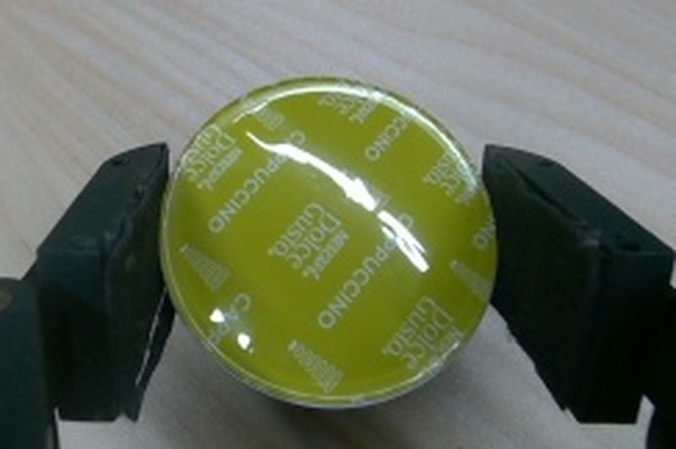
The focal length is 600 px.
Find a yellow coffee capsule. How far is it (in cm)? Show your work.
Location: (328, 225)
Edge pixels: (162, 242), (494, 242)
Apparent size = 494 − 162 = 332 px
Physical size ≈ 4.6 cm
Depth = focal length × physical size / apparent size = 600 × 4.6 / 332 = 8.3 cm
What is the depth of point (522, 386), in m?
0.12
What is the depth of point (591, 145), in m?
0.14
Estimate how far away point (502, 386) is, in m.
0.12
